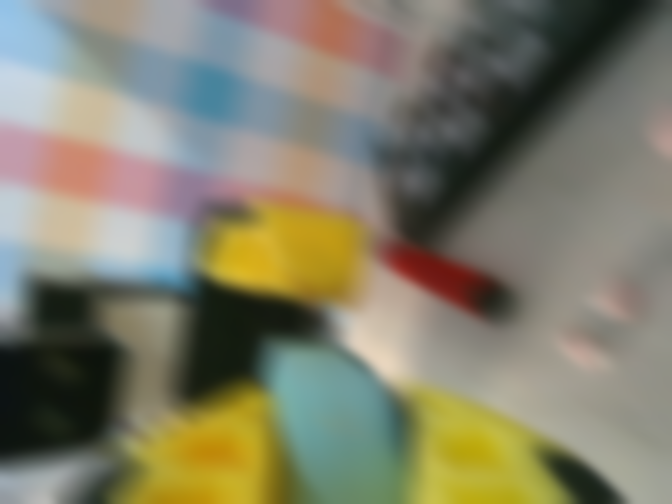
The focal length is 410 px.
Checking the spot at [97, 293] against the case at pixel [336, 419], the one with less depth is the case at pixel [336, 419].
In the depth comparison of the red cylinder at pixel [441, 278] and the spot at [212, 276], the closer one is the spot at [212, 276].
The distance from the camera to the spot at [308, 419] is 73 millimetres.
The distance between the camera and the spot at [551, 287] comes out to 330 millimetres.
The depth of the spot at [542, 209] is 355 millimetres.
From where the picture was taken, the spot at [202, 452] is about 66 millimetres away.
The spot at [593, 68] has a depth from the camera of 329 millimetres.
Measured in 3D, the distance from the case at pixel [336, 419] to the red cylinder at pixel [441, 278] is 358 millimetres.
